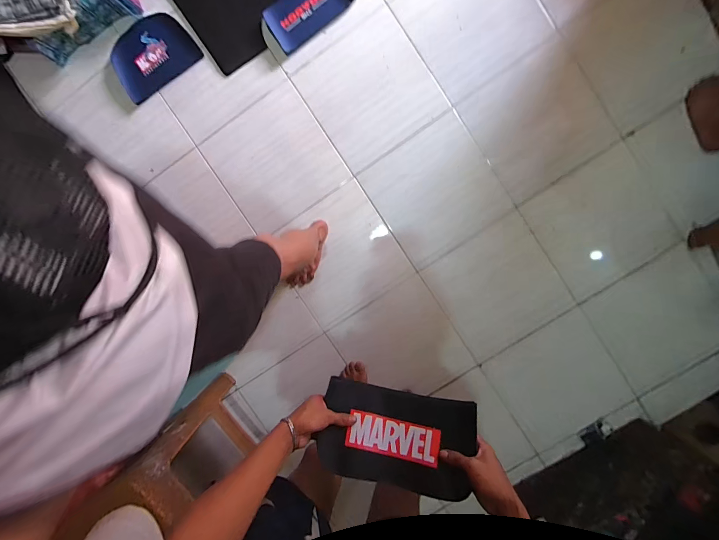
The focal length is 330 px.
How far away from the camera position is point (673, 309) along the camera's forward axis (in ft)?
3.838

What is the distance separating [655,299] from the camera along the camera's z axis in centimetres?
117.3

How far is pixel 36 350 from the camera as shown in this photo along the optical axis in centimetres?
18.4

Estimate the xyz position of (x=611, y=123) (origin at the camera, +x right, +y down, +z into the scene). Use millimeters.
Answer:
(838, -488, 1083)

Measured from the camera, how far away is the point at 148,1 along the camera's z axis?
1.107 m

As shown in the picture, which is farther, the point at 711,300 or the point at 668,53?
the point at 711,300

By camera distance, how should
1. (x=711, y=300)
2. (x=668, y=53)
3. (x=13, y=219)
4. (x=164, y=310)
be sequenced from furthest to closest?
(x=711, y=300) > (x=668, y=53) > (x=164, y=310) > (x=13, y=219)

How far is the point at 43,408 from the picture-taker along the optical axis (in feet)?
0.593

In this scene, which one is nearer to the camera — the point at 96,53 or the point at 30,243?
the point at 30,243

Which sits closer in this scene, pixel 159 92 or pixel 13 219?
pixel 13 219

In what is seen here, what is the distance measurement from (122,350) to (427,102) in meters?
1.127

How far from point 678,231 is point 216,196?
1.593m

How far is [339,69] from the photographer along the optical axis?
1108 millimetres

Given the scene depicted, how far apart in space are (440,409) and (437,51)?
110.7 centimetres

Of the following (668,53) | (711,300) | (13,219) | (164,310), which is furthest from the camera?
(711,300)

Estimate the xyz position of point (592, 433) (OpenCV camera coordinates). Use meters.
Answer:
(0.845, 0.593, 1.185)

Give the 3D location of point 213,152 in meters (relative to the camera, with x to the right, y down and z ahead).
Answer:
(-0.521, -0.416, 1.161)

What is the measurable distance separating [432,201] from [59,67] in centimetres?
139.9

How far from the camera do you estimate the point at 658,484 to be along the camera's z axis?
1056mm

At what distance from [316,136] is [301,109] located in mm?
102

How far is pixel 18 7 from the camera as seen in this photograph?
3.150 ft

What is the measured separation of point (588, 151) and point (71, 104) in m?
1.788

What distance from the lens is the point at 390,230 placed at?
113.0 centimetres
